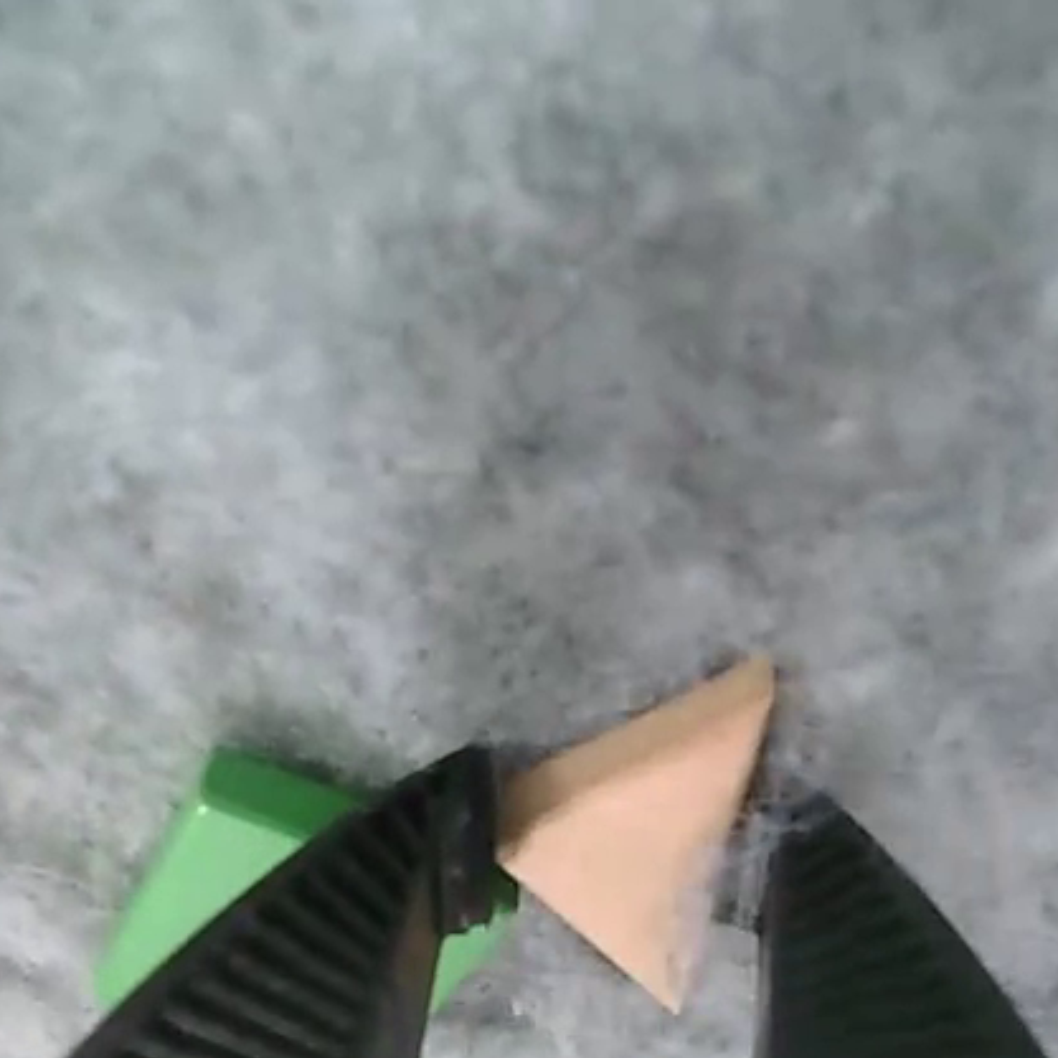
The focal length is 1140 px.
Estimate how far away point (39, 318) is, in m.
0.084
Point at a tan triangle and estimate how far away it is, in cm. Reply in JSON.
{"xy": [617, 825], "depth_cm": 11.1}
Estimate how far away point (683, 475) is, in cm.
8.9
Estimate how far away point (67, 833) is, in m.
0.120
